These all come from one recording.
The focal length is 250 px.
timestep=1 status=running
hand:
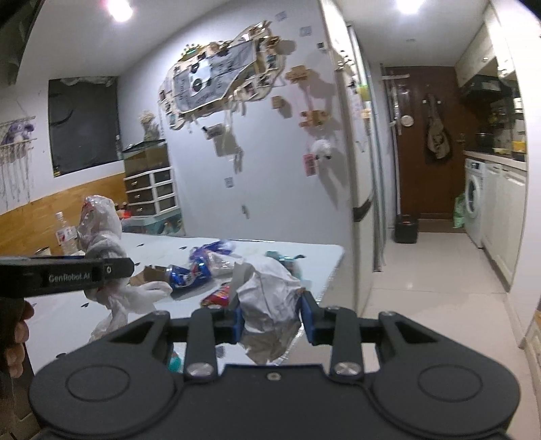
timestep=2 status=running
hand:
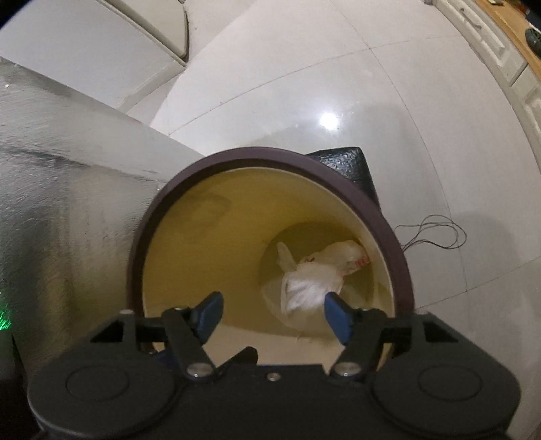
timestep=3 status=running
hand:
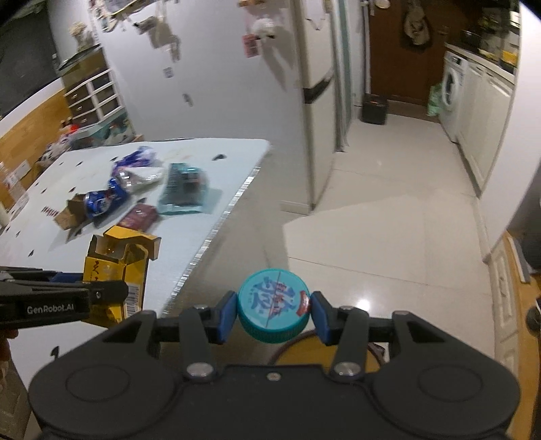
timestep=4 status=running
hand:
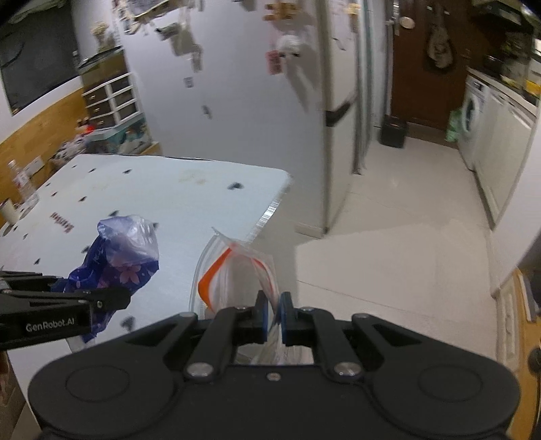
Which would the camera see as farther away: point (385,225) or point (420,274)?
point (385,225)
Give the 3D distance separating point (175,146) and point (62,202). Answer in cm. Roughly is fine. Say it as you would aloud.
eighty-eight centimetres
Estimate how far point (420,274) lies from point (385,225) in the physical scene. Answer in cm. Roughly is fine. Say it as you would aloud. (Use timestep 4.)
thirty-eight centimetres
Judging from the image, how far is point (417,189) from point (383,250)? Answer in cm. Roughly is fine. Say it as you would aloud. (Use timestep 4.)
seventy centimetres
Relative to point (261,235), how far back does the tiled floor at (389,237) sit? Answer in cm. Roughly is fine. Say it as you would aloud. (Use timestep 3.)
sixty-nine centimetres
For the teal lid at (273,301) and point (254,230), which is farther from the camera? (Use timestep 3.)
point (254,230)
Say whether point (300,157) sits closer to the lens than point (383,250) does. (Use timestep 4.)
yep
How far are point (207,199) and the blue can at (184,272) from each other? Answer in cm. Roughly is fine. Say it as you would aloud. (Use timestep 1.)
one hundred three centimetres
